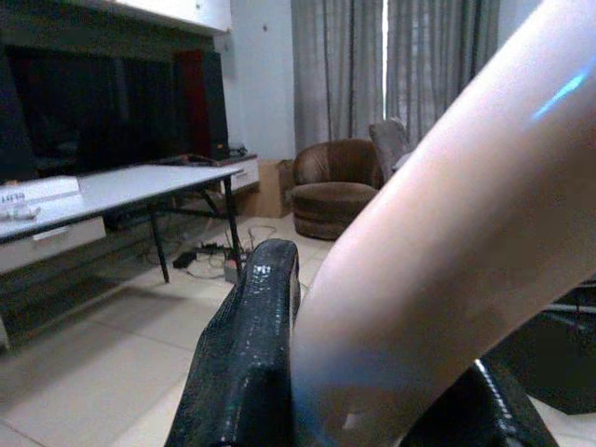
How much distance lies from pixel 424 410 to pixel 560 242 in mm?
33

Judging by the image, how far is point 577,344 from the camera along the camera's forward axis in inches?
35.66

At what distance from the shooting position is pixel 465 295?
56 mm

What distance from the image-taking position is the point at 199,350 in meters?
0.062

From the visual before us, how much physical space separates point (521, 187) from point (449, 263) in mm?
14

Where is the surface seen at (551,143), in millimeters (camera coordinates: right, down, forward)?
(33, -10, 50)

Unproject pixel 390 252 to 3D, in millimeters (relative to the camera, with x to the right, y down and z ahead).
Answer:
(14, 5, 59)

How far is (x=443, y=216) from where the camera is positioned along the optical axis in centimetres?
5.6

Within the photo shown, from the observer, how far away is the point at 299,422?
6.2 centimetres

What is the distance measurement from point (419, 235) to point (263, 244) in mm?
45

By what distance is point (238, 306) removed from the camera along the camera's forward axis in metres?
0.066

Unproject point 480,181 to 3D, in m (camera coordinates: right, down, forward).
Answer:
(0.026, -0.006, 0.053)

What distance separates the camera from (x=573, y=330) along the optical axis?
2.997 feet

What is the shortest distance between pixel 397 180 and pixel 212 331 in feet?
0.132

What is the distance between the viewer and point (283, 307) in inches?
2.59

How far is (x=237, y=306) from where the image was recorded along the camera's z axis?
6.6 cm
